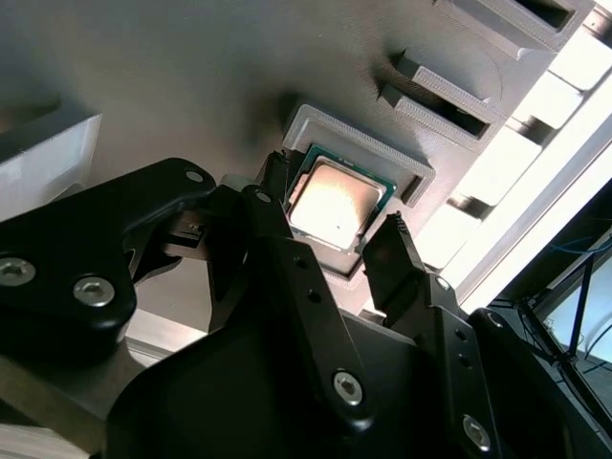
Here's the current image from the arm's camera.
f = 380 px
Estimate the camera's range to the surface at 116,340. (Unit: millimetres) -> 65 millimetres.
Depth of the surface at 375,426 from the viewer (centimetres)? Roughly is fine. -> 7 centimetres.
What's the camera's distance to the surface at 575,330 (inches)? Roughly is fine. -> 38 inches.
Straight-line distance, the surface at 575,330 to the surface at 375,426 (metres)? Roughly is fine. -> 1.14 metres.
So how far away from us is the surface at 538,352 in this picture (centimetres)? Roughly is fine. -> 99 centimetres.
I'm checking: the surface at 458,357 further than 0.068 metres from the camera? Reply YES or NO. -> YES.
